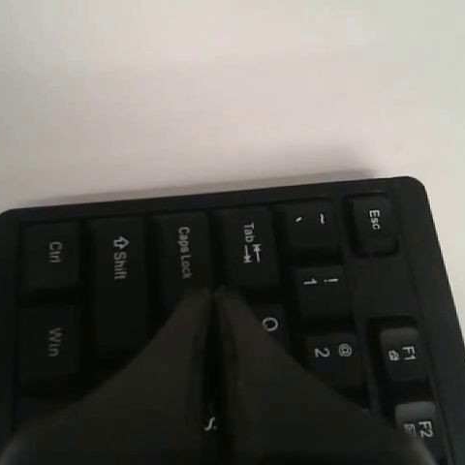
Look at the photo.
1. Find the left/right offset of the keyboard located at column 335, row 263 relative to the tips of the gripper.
Close to 0.036 m right.
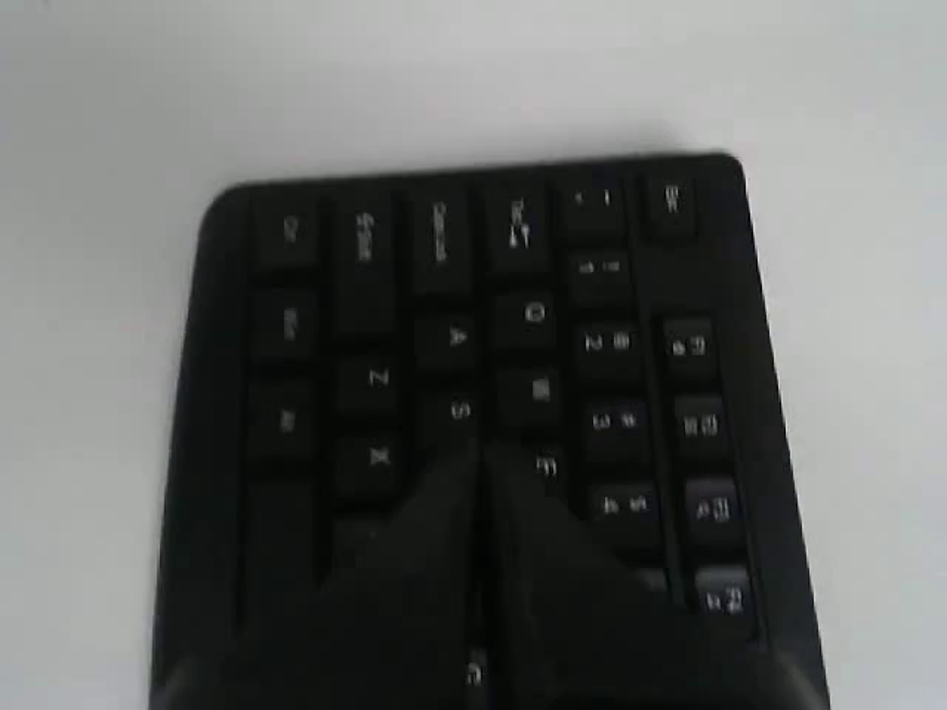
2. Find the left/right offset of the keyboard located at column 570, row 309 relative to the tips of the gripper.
Close to 0.022 m right.
